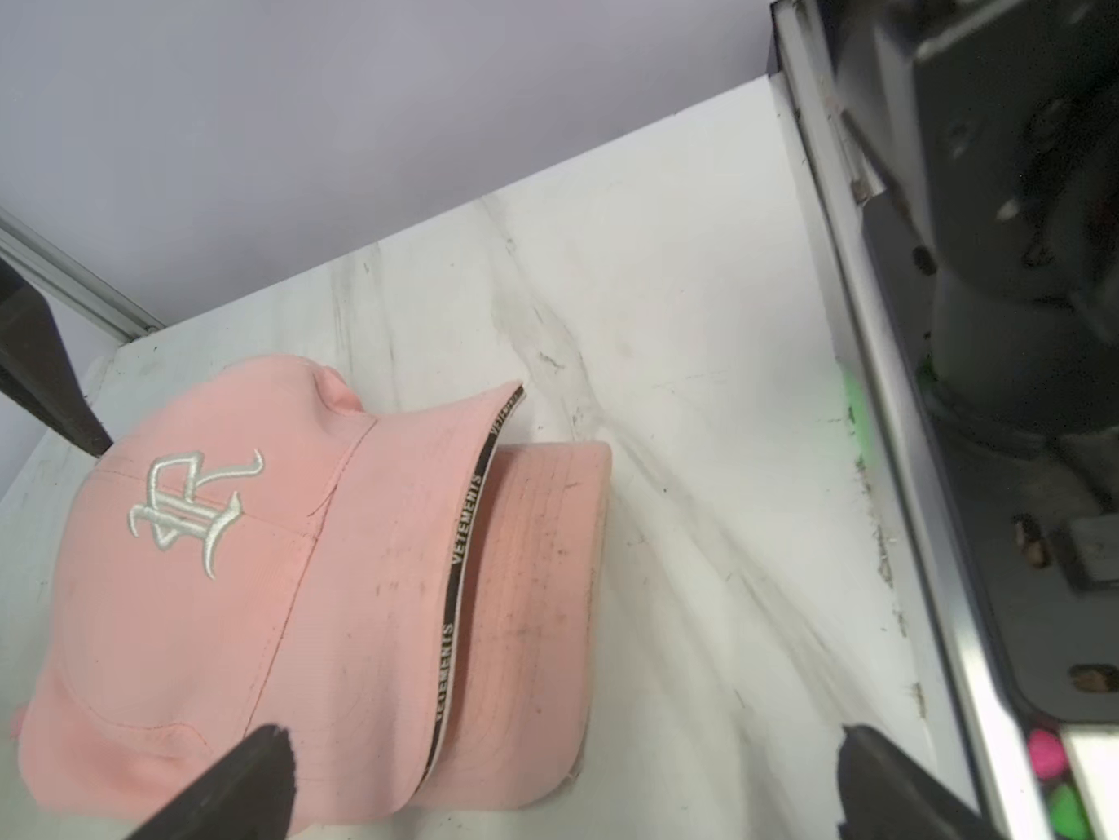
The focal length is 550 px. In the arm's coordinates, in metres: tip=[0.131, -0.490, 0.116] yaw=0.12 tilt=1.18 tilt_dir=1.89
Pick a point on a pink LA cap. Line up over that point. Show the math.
Pink LA cap: pixel (331, 570)
Going straight down, the gripper lands at: (714, 819)
Offset right in the picture ≈ -0.121 m
Offset up in the picture ≈ 0.076 m
Picture right, in the arm's axes = (cos(yaw), sin(yaw)) = (cos(0.12), sin(0.12)) = (0.993, 0.120)
Picture up, in the arm's axes = (-sin(yaw), cos(yaw)) = (-0.120, 0.993)
Move = offset right · picture right + offset up · picture up = -0.121 · (0.993, 0.120) + 0.076 · (-0.120, 0.993) = (-0.129, 0.061) m
Goal = tip + move = (0.131, -0.490) + (-0.129, 0.061) = (0.002, -0.429) m
Distance to move = √((-0.129)² + 0.061²) = 0.143 m
Already lined up (within 0.02 m)? 0.143 ≥ 0.02, so no
